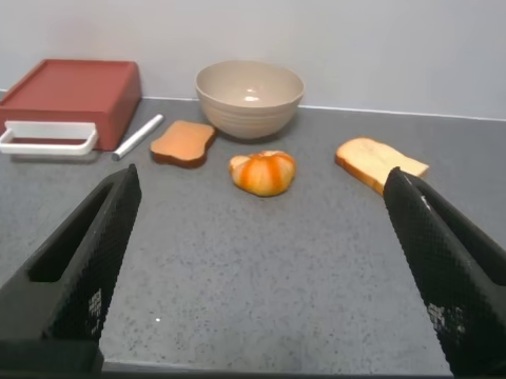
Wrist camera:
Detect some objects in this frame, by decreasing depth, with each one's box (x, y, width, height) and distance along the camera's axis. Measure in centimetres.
- beige bowl: [196, 60, 109, 79], 69.5 cm
- white marker: [112, 114, 51, 47], 59.8 cm
- brown toast slice: [151, 121, 65, 47], 58.5 cm
- white bread slice: [335, 137, 93, 59], 57.1 cm
- orange striped bread roll: [229, 151, 67, 45], 50.8 cm

